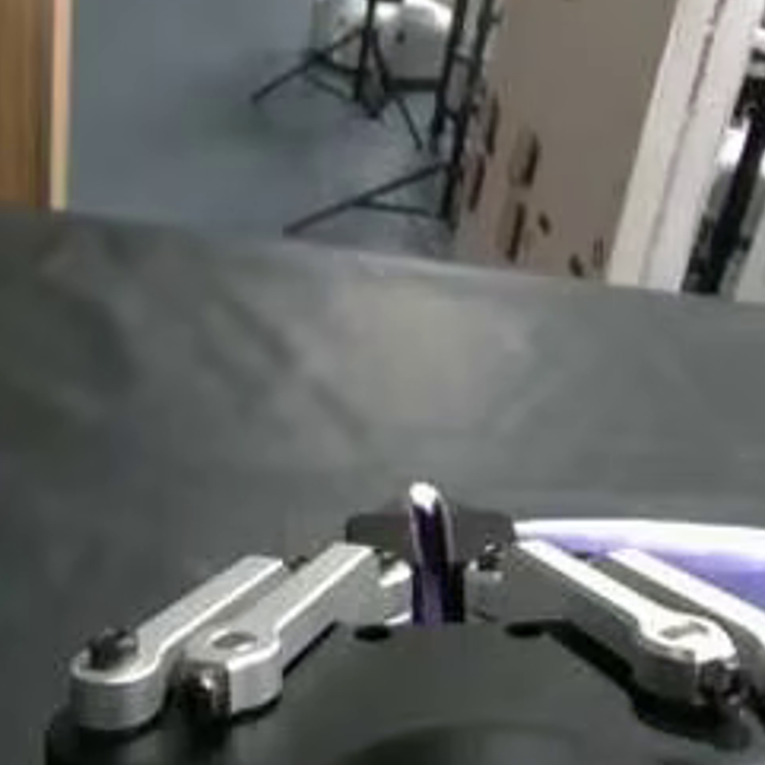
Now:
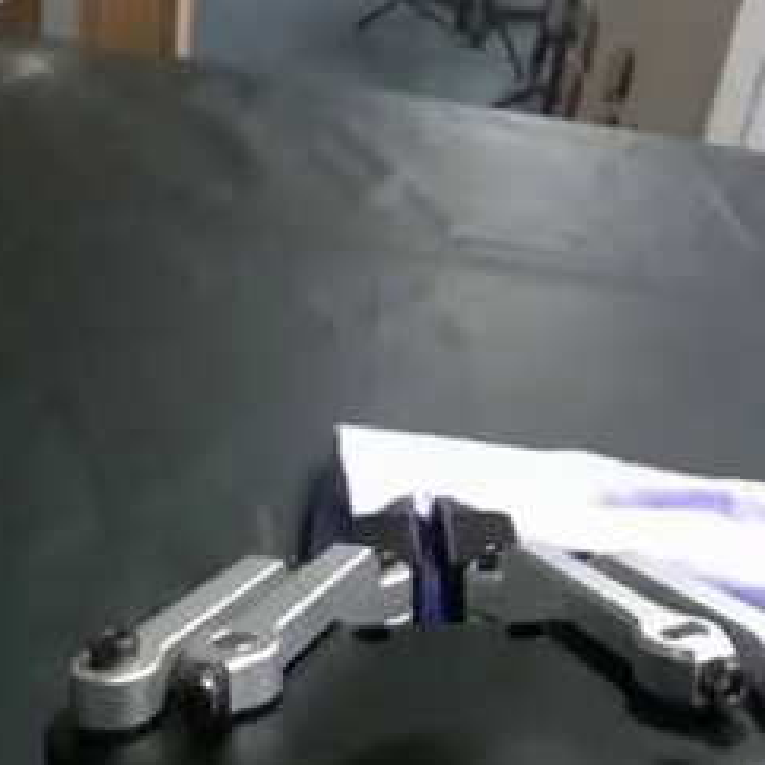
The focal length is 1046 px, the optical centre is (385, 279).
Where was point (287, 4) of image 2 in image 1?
[178, 77]
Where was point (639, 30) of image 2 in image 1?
[543, 116]
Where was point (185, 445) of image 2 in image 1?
out of view
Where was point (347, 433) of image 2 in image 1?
out of view
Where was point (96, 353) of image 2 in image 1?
out of view
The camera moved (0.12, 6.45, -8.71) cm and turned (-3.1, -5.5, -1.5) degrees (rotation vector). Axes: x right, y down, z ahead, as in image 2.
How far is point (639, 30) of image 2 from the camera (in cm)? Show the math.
Match in image 1: (543, 116)
Lens distortion: small
With the camera's turn undone = (543, 116) rotated by (3.1, 5.5, 1.5) degrees = (655, 59)
Parallax in y = 59 - 30 = 29 px
Pixels from centre = 59 - 279 = -220 px
Depth = (focal length * move down - pixels from centre * move ahead) / parallax = (1046 * 6.45 - (-220) * (-8.71)) / 29 = (6746.7 - 1916.2) / 29 = 4830.5 / 29 = 166.6 cm
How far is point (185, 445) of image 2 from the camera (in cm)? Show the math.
Match in image 1: out of view, so can't triangulate
Estimated depth ~ 34.2 cm
